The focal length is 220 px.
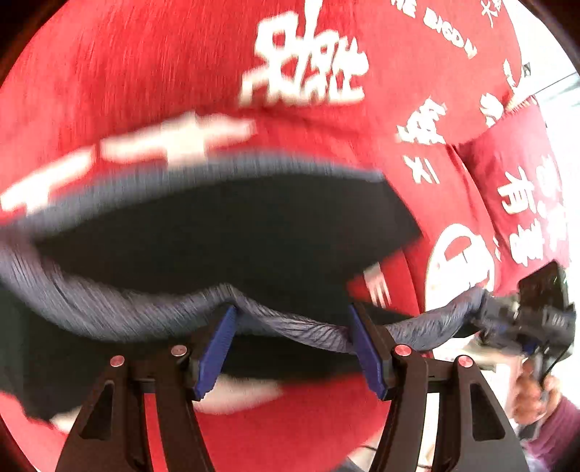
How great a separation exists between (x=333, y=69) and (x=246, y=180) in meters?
0.189

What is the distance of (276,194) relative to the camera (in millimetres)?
212

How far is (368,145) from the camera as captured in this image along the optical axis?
32.6 cm

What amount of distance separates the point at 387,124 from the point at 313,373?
38.6 cm

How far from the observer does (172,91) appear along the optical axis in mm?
151

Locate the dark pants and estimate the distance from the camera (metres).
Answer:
[225, 232], 0.181 metres

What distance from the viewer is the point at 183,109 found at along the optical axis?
0.567ft

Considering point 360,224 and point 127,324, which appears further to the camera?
point 360,224

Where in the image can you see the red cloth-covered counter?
[145,73]

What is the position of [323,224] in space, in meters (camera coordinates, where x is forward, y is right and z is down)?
(0.227, 0.032, -0.025)

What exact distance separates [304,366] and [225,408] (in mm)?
79

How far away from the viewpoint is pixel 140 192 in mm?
157

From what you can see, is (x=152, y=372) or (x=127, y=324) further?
(x=127, y=324)

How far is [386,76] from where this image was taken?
243 millimetres

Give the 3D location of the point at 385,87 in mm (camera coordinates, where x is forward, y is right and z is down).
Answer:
(261, 145, -249)

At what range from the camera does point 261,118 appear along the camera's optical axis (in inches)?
9.25

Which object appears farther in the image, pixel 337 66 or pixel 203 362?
pixel 337 66

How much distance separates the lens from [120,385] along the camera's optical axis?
0.160 feet

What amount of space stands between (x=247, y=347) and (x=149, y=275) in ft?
0.313
